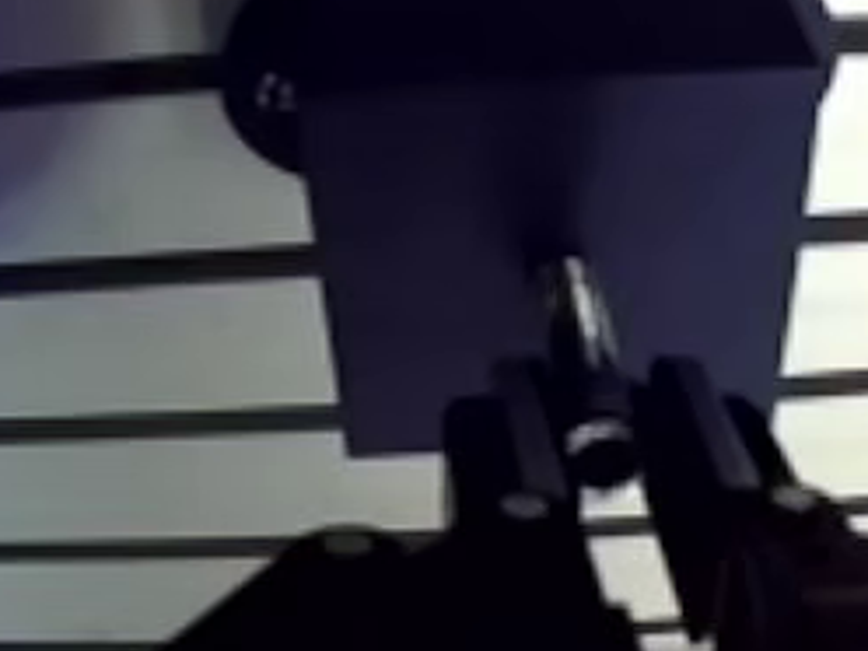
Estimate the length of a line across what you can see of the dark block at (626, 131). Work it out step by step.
Actual span ≈ 7.5 cm
Edges: (301, 181), (820, 102)
Apparent span = sqrt((820 - 301)^2 + (181 - 102)^2) = 525 px
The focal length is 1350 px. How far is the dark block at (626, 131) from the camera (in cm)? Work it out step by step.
Distance from the camera = focal length * actual span / apparent span = 1350 * 7.5 / 525 = 19.3 cm
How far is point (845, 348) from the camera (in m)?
0.309
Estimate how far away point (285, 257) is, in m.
0.300
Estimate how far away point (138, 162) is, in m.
0.278
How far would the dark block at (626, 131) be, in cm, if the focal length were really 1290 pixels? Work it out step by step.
Distance from the camera = focal length * actual span / apparent span = 1290 * 7.5 / 525 = 18.4 cm
